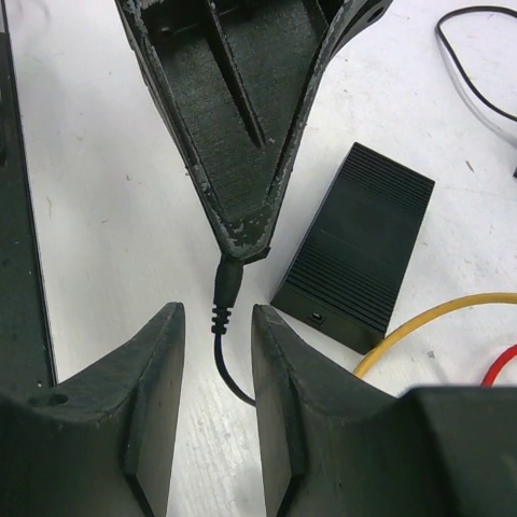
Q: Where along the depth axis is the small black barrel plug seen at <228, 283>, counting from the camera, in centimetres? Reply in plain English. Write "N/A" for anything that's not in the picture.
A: Its depth is about 15 cm.
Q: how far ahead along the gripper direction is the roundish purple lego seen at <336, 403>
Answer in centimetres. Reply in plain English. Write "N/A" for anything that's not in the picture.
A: N/A
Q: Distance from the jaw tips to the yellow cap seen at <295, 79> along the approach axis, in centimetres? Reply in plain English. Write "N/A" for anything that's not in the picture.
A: N/A
